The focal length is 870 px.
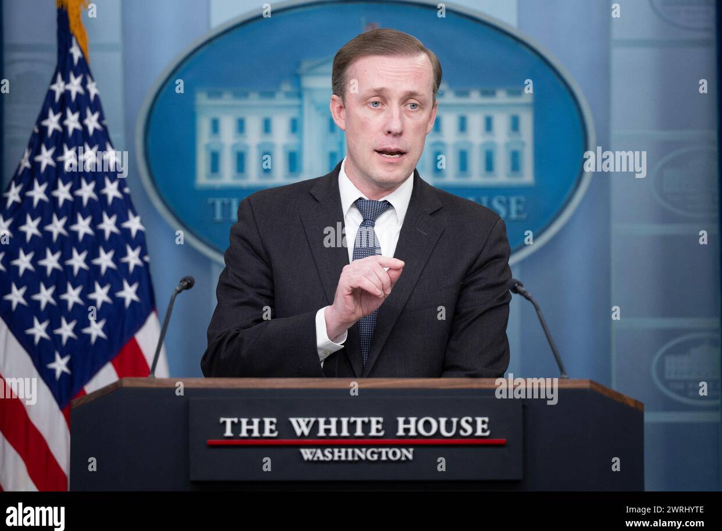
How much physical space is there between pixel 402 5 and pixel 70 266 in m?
2.26

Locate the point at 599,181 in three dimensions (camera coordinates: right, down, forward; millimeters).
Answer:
(1336, -469, 4896)

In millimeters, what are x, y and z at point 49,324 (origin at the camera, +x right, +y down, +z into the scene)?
(-1537, 293, 4290)

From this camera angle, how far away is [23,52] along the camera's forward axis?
490 centimetres

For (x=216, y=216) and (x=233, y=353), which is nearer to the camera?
(x=233, y=353)

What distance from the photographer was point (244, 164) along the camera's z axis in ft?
15.9

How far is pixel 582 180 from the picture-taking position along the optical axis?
4778mm

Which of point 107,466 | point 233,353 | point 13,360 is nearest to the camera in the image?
point 107,466

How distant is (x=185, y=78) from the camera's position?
4.79 metres

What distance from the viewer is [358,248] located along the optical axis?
2.48m

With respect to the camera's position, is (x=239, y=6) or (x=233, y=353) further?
(x=239, y=6)

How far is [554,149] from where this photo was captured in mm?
4828

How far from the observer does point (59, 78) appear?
14.7 feet

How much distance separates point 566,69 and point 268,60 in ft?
5.42

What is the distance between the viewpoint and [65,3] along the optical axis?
14.6ft

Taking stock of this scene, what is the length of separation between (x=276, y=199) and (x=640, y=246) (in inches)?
115

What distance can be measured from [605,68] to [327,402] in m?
3.69

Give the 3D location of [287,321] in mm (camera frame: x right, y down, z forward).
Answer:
(-183, 139, 2177)

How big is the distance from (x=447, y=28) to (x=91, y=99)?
1946 mm

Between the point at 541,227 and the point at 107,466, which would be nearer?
the point at 107,466

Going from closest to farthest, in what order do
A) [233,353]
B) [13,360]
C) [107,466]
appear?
[107,466] < [233,353] < [13,360]

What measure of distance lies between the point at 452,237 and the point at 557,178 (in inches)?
97.1

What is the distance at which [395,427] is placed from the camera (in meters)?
1.85
